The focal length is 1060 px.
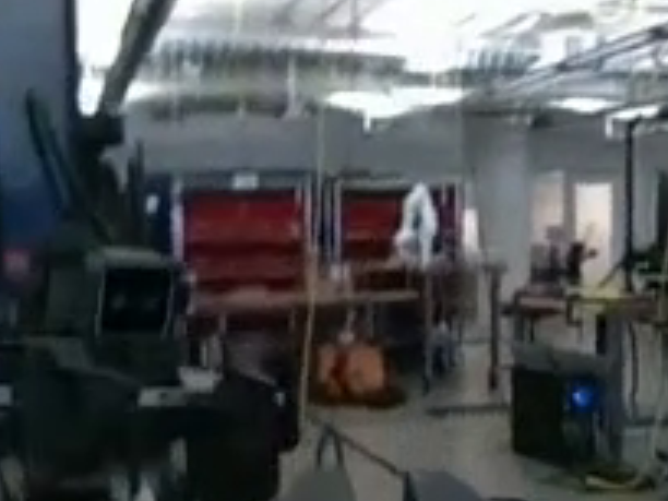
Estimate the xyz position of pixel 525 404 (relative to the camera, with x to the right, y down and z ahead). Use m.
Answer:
(0.813, 0.663, 4.595)

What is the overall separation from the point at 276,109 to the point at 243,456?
174.17 inches

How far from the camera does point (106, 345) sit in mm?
612

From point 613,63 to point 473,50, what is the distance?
681mm

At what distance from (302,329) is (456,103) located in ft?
4.287

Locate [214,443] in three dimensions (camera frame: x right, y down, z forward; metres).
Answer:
(-0.068, 0.110, 0.601)

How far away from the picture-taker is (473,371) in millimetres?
4967

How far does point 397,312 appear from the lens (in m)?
4.947

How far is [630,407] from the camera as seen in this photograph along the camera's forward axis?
4.472m

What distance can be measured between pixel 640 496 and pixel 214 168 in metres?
2.312

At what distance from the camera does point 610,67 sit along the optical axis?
16.993 feet

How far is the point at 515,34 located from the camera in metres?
5.113

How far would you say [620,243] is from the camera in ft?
16.711

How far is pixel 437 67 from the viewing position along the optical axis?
507.4 centimetres

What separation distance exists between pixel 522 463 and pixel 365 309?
1012 mm

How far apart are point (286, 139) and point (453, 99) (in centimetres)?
80.7

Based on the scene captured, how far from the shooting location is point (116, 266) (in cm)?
61.5

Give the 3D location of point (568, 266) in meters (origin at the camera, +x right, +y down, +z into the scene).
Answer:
(1.084, 0.084, 5.073)
